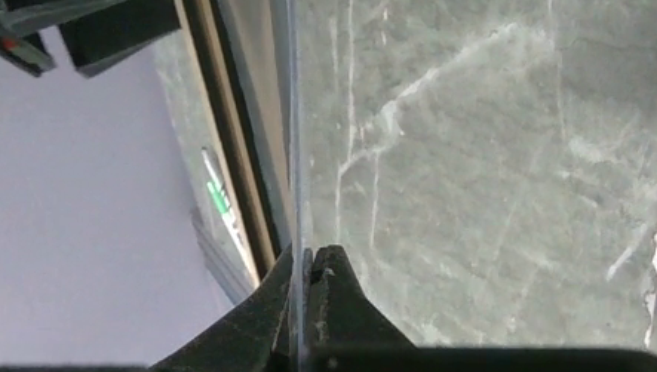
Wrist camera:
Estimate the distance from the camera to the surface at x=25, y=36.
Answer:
317 millimeters
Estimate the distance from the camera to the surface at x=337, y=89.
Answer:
269 millimeters
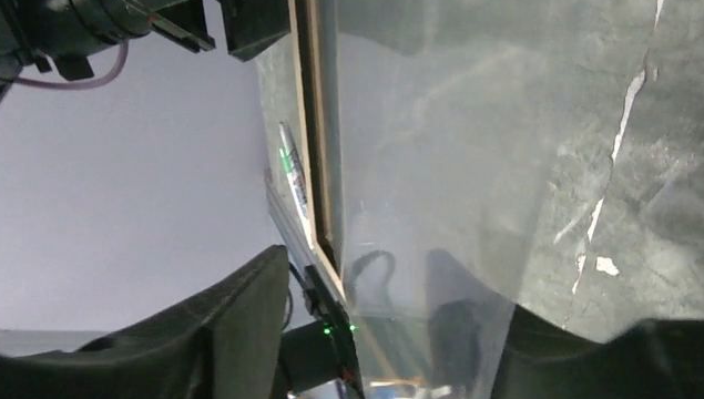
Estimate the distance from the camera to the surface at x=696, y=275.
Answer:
123 millimeters
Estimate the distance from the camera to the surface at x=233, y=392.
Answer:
92 millimeters
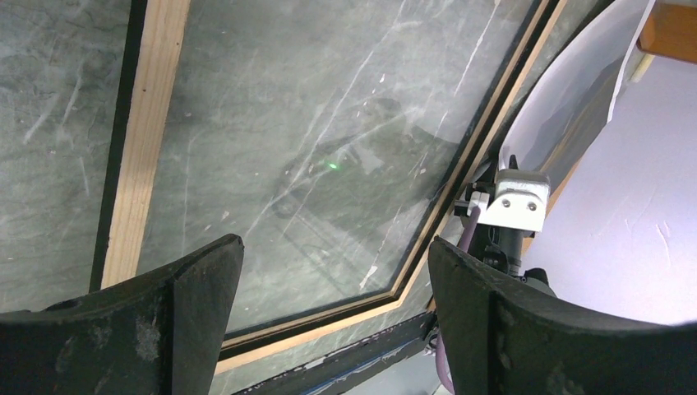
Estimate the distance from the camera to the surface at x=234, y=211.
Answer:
232 millimeters
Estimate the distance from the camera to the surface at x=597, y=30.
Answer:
439 millimeters
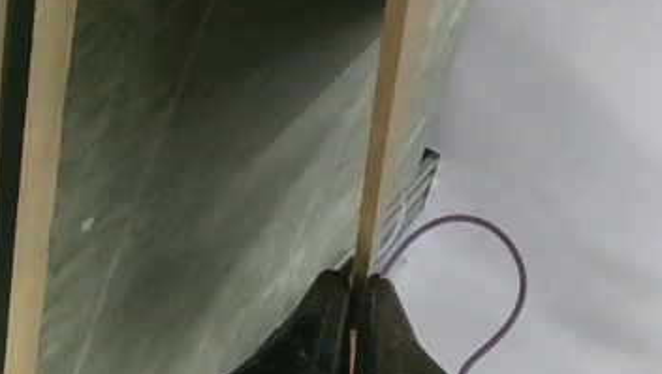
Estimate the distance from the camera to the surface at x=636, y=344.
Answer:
829 millimeters
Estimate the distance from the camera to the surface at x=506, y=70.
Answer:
776 millimeters
